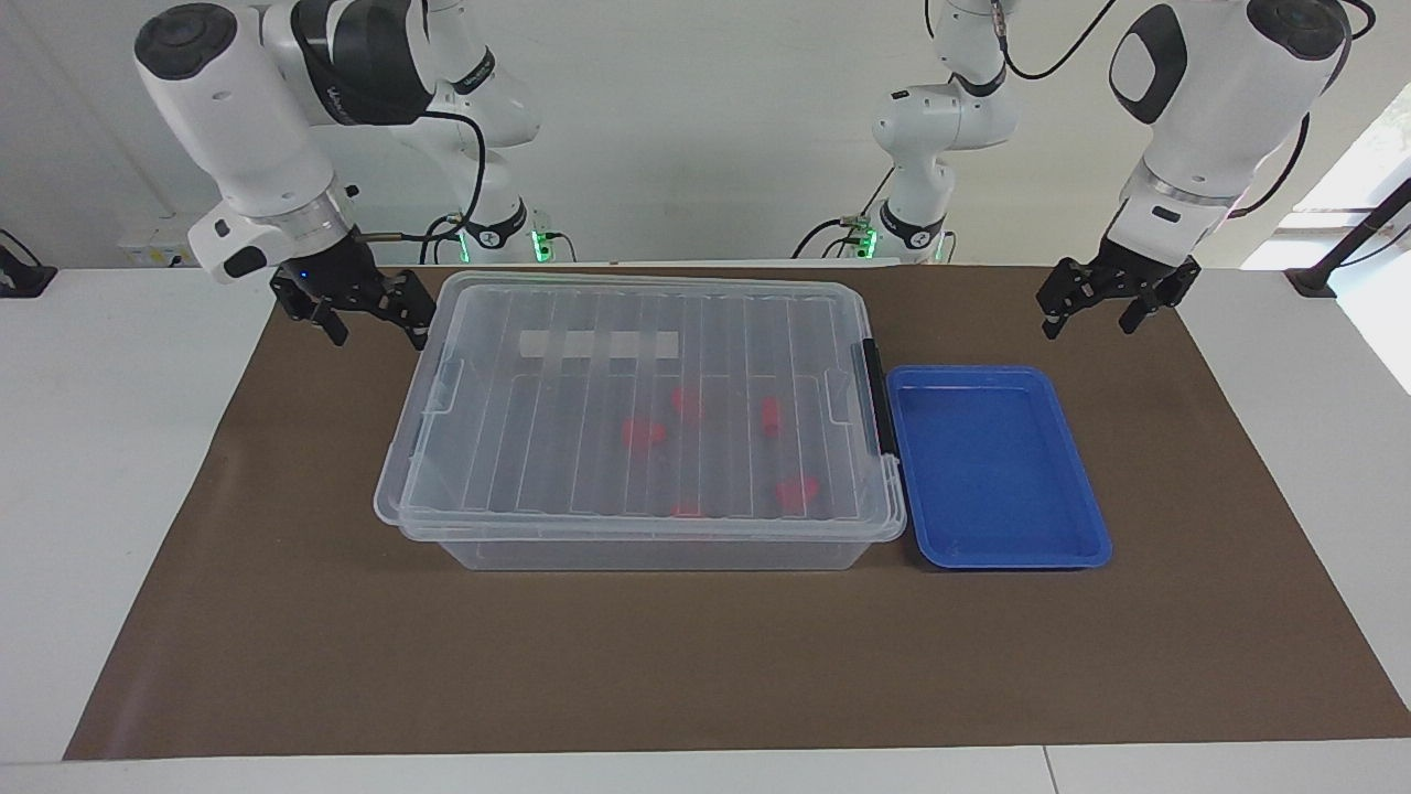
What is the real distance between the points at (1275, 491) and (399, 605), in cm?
125.7
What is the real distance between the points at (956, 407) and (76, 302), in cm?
148.9
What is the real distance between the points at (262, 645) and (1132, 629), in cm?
110.5
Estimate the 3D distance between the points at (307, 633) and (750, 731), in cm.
56.6
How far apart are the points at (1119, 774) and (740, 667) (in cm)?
44.8
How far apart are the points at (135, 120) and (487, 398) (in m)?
1.49
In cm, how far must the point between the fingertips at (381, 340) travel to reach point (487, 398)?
14.8
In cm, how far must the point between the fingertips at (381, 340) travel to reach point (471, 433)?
15.1
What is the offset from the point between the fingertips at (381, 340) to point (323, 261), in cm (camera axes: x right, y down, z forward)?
1.9, -5.7, -14.8
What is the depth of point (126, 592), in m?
0.88
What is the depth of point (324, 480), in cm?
97.8
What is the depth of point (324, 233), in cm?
58.1
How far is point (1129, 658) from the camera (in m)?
0.85
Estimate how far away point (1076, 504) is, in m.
0.96
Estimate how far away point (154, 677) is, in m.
0.81
